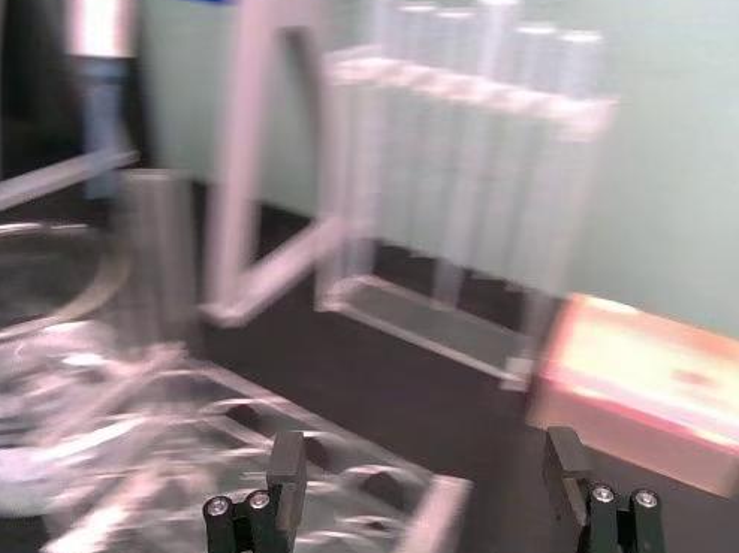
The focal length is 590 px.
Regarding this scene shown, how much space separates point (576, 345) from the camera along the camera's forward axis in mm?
354

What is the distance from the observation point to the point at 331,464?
32.4 centimetres

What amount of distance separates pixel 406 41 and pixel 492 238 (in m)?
0.513

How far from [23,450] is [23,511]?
0.155 feet

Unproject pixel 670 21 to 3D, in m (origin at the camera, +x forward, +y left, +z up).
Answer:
(0.598, -0.314, 0.266)

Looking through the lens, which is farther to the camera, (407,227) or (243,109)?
(407,227)

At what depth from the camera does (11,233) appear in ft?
0.952

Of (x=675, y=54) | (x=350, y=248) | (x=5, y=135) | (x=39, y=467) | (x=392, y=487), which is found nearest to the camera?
(x=39, y=467)

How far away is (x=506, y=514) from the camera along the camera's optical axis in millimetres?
315

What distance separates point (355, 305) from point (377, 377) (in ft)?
0.235

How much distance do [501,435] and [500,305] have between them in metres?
0.136

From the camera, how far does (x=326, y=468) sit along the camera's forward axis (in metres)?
0.322

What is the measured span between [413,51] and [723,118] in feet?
1.463

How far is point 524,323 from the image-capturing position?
0.456 m

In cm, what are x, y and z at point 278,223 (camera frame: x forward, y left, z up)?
(56.3, 8.6, 5.1)

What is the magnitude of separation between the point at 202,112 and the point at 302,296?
622 mm

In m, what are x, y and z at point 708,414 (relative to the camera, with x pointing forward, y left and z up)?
(0.315, -0.183, -0.075)

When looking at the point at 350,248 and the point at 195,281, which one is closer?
the point at 350,248

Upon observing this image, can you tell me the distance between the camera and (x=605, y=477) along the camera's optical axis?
33.6 cm

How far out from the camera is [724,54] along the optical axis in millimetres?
590

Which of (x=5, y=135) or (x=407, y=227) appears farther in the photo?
(x=407, y=227)

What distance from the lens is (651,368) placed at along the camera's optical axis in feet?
1.122

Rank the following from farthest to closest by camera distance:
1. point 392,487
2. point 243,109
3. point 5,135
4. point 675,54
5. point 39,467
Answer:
point 5,135, point 675,54, point 243,109, point 392,487, point 39,467
